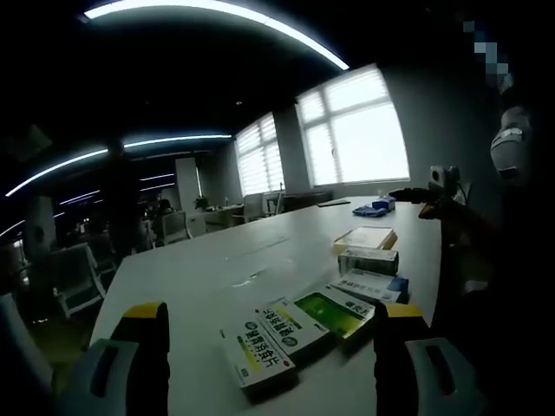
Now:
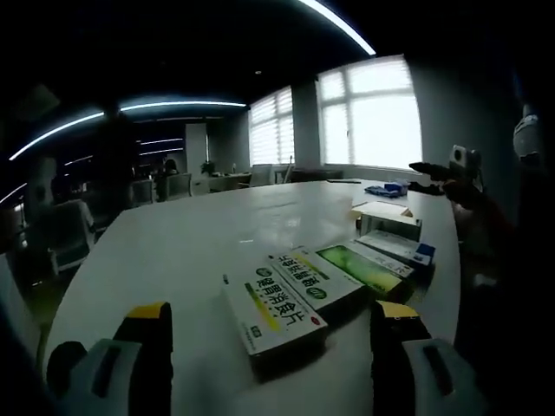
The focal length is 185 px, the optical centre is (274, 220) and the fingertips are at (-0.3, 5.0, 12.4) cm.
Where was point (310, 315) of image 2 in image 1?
[283, 359]
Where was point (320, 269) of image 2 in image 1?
[295, 319]
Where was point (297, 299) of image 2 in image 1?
[274, 347]
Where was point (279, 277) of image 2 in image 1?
[263, 329]
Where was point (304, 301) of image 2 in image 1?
[280, 348]
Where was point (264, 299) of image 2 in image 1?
[250, 348]
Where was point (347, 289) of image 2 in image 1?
[314, 336]
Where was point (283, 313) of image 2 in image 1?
[264, 358]
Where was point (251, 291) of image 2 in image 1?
[242, 342]
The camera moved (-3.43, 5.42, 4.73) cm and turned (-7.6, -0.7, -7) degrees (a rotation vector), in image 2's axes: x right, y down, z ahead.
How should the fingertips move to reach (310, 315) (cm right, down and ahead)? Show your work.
Match in image 1: (283, 359)
Lens distortion: too large to triangulate
Depth: about 13.2 cm
Right of the camera: about 2.9 cm
Down from the camera: about 7.6 cm
Offset = (right, down, depth) - fingertips = (2.9, 7.6, 13.2) - (-0.3, 5.0, 12.4) = (3.2, 2.6, 0.8) cm
Between the fingers? no
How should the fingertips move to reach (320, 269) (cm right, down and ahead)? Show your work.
Match in image 1: (295, 319)
Lens distortion: noticeable, but triangulation still works here
Without the rotation = (295, 319) rotated by (7.6, 0.7, 7) degrees = (286, 291)
Parallax in x = 286 - 320 = -34 px
Pixels from centre = 286 - 274 = 12 px
Depth = (focal length * move right - pixels from centre * move ahead) / parallax = (185 * (-3.43) - 12 * 4.73) / (-34) = (-634.55 - 56.76) / (-34) = -691.31 / (-34) = 20.3 cm
Right of the camera: about 5.3 cm
Down from the camera: about 5.6 cm
Offset = (right, down, depth) - fingertips = (5.3, 5.6, 20.3) - (-0.3, 5.0, 12.4) = (5.6, 0.6, 7.9) cm
Between the fingers? no
